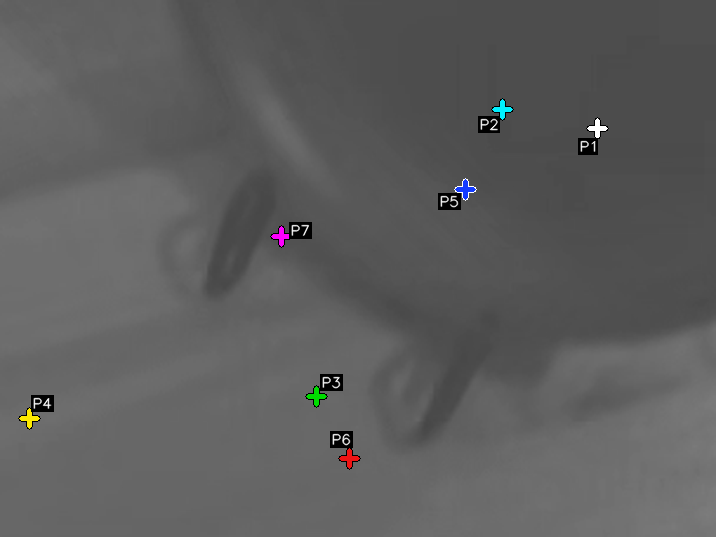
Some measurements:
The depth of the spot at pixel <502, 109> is 38.1 cm.
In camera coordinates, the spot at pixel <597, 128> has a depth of 37.0 cm.
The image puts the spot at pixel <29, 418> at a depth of 39.3 cm.
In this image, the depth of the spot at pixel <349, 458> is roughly 39.1 cm.
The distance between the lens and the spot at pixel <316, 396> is 39.7 cm.
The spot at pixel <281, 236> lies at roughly 41.5 cm from the camera.
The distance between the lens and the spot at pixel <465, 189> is 39.0 cm.
